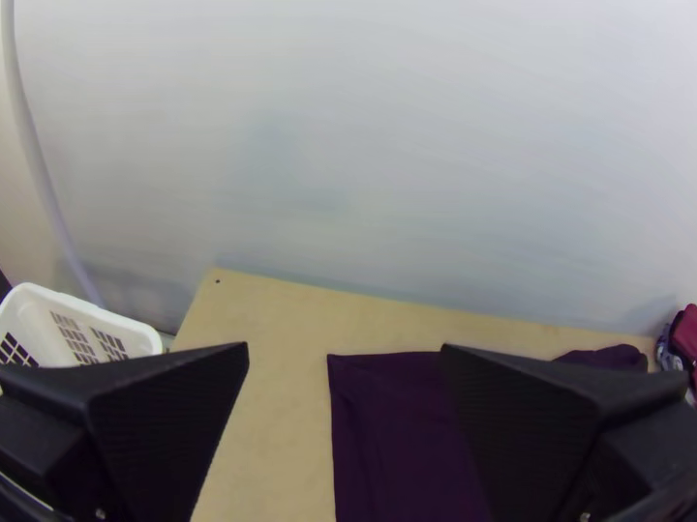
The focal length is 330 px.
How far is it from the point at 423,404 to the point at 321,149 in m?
0.36

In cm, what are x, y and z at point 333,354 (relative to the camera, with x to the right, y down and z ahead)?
(-2.0, 12.5, 43.4)

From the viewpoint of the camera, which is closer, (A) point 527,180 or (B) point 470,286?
(A) point 527,180

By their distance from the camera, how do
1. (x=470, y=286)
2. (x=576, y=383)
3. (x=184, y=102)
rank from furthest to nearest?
(x=470, y=286) → (x=184, y=102) → (x=576, y=383)

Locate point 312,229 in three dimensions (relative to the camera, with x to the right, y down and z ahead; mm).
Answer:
(-55, -48, 509)

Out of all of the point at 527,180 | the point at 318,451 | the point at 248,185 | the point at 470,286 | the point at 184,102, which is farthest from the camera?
the point at 470,286

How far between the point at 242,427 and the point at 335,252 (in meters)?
0.30

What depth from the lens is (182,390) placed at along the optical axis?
0.07 metres

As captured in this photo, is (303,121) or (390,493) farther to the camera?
(303,121)

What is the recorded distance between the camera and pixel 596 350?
1.597 feet

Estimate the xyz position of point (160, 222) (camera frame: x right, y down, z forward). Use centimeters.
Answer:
(-33.3, -6.9, 52.3)

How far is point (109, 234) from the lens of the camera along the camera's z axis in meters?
0.55

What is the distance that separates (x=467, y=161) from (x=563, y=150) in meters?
0.15

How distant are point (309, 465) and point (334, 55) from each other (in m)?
0.47

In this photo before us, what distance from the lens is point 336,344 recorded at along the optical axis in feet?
1.47

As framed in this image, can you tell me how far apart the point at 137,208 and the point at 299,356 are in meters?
0.39

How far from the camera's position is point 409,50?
318 millimetres

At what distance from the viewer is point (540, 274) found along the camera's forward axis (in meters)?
0.52

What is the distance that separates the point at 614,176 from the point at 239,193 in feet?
1.89

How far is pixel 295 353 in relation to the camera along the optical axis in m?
0.43

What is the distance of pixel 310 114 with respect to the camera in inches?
15.13

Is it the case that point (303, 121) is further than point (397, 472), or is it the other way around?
point (303, 121)

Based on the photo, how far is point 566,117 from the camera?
1.109ft
